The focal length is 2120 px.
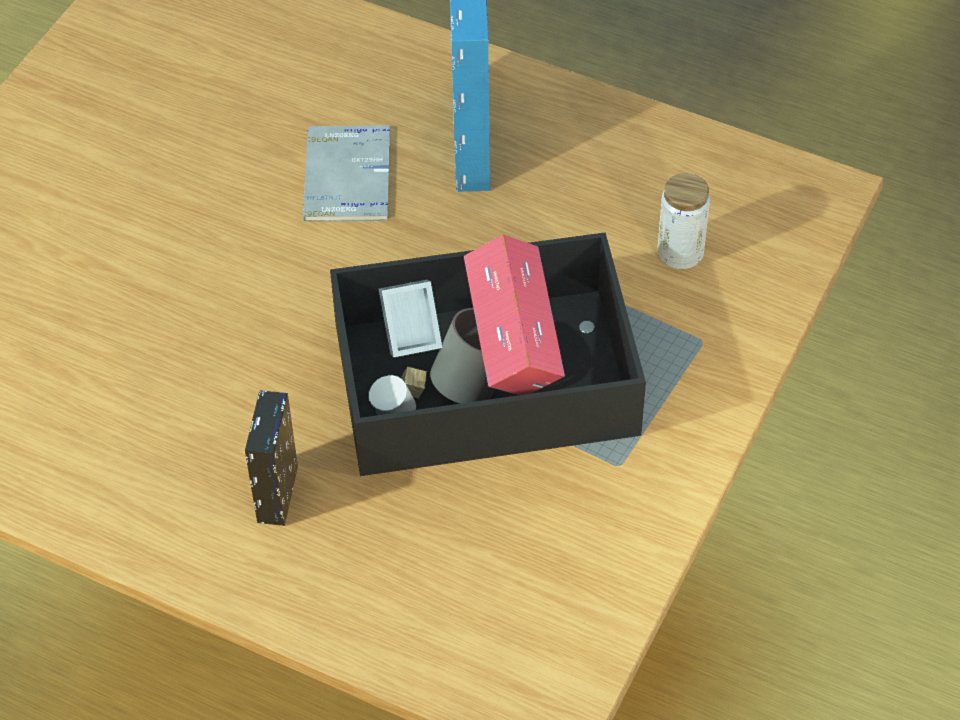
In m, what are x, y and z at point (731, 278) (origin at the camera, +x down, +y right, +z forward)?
(-0.115, 0.356, 3.009)

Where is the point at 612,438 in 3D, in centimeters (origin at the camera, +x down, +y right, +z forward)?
(10.5, 17.7, 283.8)

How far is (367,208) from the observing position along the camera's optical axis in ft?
10.106

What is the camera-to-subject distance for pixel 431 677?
2627mm

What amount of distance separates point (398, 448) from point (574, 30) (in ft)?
5.355

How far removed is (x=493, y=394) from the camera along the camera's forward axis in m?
2.885

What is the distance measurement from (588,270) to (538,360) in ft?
0.910

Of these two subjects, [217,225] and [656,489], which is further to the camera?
[217,225]

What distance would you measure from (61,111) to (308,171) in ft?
1.333

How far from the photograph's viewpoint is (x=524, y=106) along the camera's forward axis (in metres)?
3.217

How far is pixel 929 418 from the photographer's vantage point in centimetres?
360.8

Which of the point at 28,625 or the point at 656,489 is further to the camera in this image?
the point at 28,625

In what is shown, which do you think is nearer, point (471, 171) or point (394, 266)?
point (394, 266)

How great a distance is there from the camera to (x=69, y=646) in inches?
132.16

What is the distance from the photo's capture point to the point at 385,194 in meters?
3.096

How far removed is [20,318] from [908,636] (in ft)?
4.788

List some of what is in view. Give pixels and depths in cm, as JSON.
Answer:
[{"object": "box", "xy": [513, 316], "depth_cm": 273.0}]

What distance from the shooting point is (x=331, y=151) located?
3.149 meters
